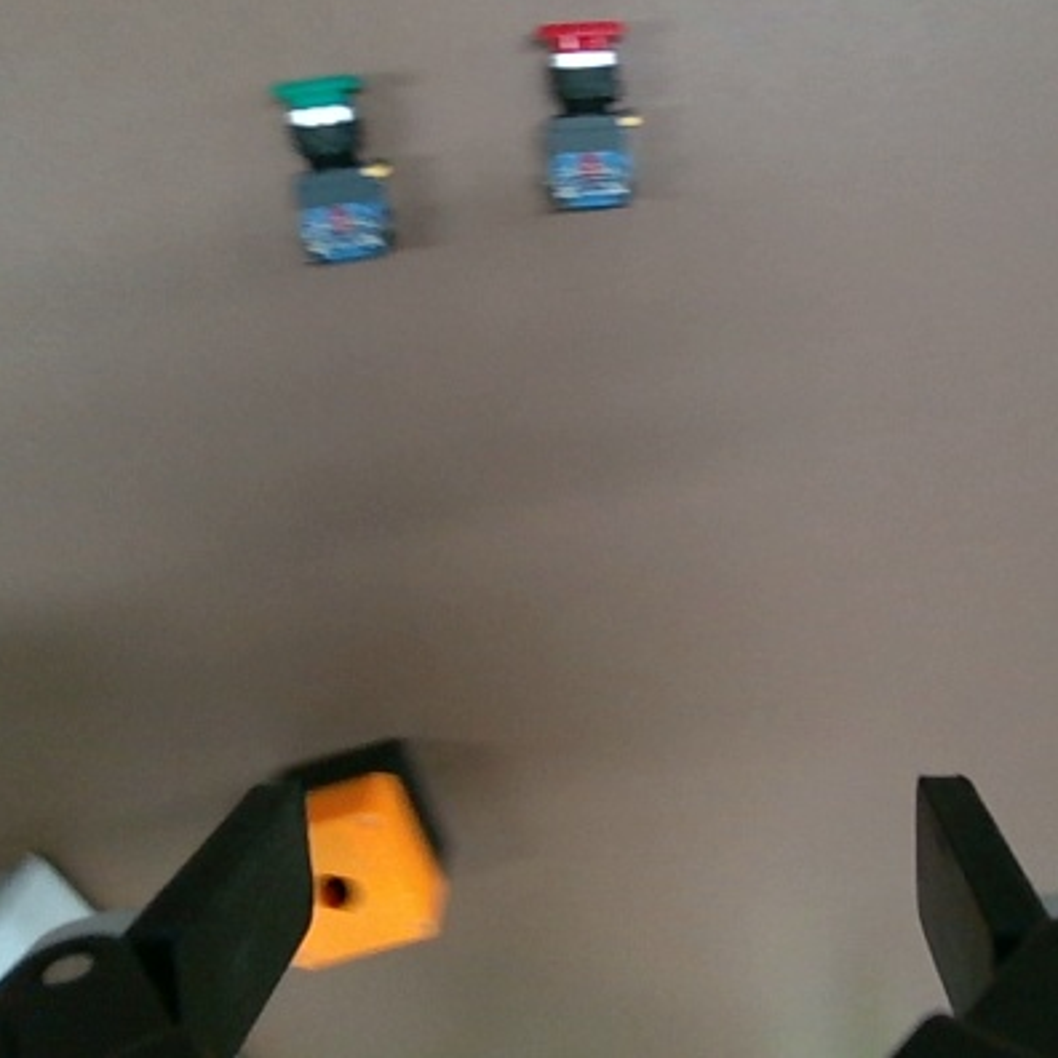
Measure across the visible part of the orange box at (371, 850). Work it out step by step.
True size ~ 9.2 cm
Edges: (371, 770), (371, 955)
Size in pixels = 955 - 770 = 185 px
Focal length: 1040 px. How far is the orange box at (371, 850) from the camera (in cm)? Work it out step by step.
Distance from the camera = focal length * true size / size in pixels = 1040 * 9.2 / 185 = 51.7 cm
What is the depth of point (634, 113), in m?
0.463
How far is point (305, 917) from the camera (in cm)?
15.6
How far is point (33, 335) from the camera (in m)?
0.481
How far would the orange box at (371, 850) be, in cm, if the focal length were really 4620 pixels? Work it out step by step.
Distance from the camera = focal length * true size / size in pixels = 4620 * 9.2 / 185 = 229.8 cm
